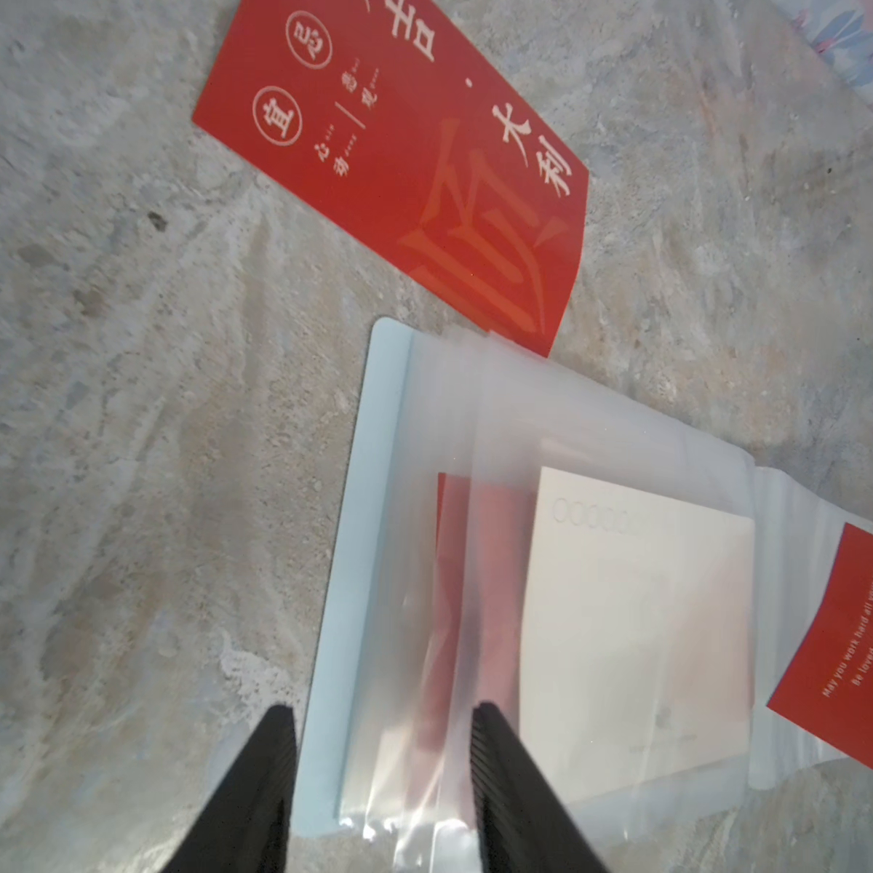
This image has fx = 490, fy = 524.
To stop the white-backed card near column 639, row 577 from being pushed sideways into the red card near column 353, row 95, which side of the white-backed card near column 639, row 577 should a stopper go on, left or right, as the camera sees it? left
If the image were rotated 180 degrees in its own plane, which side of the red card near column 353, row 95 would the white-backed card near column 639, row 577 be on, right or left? left
